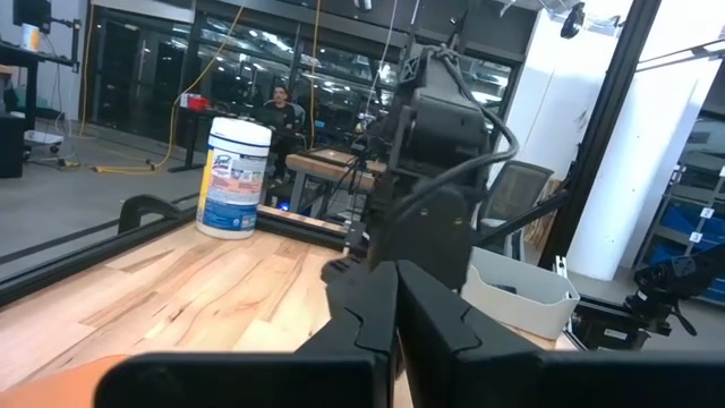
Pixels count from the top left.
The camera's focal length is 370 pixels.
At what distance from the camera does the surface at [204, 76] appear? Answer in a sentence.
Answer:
The camera sees the surface at [204, 76] at a depth of 474.4 cm.
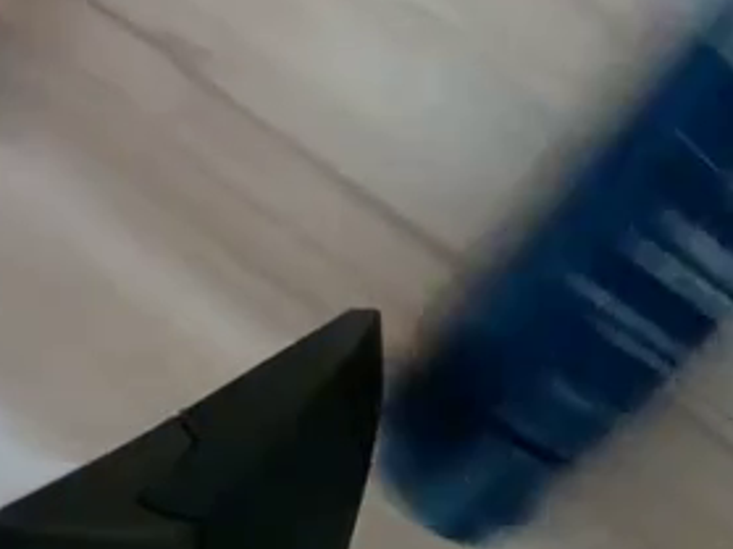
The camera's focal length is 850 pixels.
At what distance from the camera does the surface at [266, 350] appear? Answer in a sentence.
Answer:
The camera sees the surface at [266, 350] at a depth of 15.1 cm.
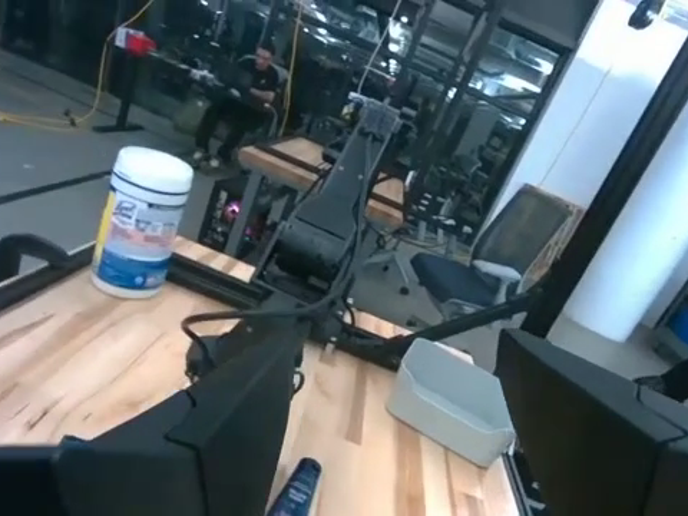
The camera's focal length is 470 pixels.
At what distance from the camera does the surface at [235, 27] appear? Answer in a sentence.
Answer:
The camera sees the surface at [235, 27] at a depth of 457.4 cm.
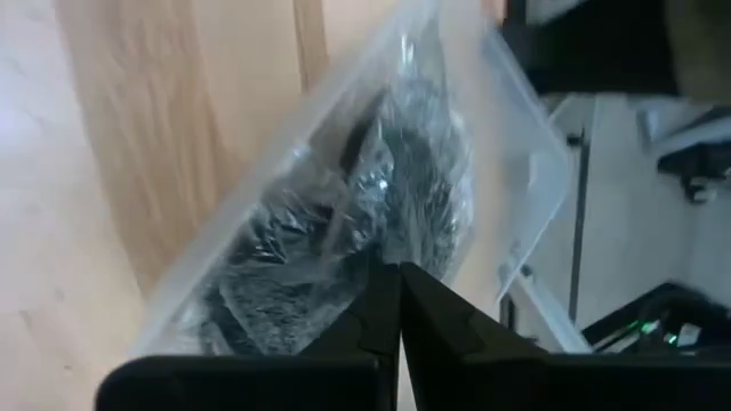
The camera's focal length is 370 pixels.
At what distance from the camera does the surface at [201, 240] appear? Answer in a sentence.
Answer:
The camera sees the surface at [201, 240] at a depth of 17.0 cm.
